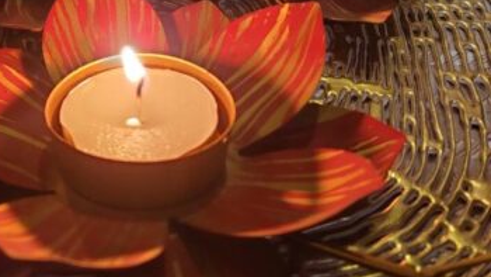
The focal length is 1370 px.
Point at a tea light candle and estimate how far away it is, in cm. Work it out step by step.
Position in the image: (139, 113)
Endpoints: (59, 116), (218, 111)
Apparent size = √((218 − 59)² + (116 − 111)²) = 159 px
Physical size ≈ 3.8 cm
Depth = focal length × physical size / apparent size = 1370 × 3.8 / 159 = 32.7 cm
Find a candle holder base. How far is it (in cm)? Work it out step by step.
Position in the image: (142, 173)
Endpoints: (54, 151), (226, 148)
Apparent size = √((226 − 54)² + (151 − 148)²) = 172 px
Physical size ≈ 3.8 cm
Depth = focal length × physical size / apparent size = 1370 × 3.8 / 172 = 30.3 cm
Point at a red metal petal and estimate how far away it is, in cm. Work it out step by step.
Position in the image: (285, 191)
Endpoints: (181, 218), (375, 169)
Apparent size = √((375 − 181)² + (218 − 169)²) = 200 px
Physical size ≈ 4.4 cm
Depth = focal length × physical size / apparent size = 1370 × 4.4 / 200 = 30.1 cm
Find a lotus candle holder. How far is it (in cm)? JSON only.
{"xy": [129, 222], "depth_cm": 29.6}
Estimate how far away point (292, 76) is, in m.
0.340
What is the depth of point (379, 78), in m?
0.373
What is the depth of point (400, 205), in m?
0.325
